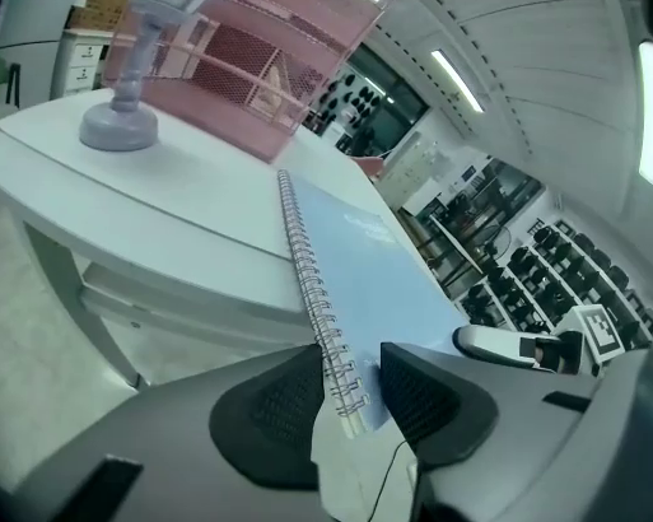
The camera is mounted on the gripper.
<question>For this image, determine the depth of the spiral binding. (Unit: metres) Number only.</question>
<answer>0.10</answer>
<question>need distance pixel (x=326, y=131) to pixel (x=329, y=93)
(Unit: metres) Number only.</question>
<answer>1.01</answer>
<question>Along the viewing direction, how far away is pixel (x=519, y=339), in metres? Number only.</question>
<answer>0.12</answer>
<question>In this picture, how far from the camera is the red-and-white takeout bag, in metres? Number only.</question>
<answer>not in this picture</answer>
